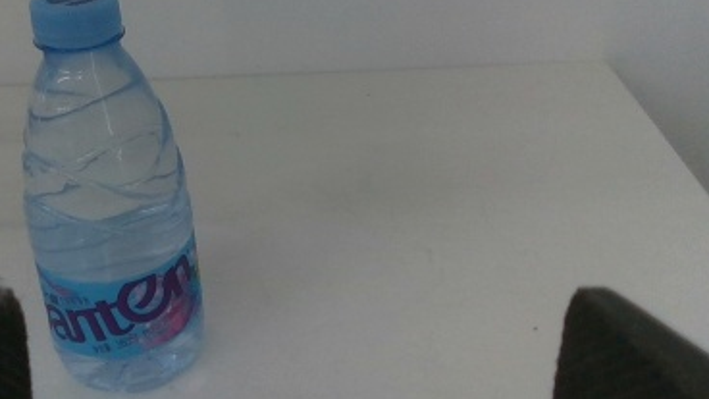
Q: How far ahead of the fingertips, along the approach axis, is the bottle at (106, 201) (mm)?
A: About 193 millimeters.
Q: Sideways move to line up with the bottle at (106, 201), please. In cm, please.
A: Left by 5.8 centimeters.
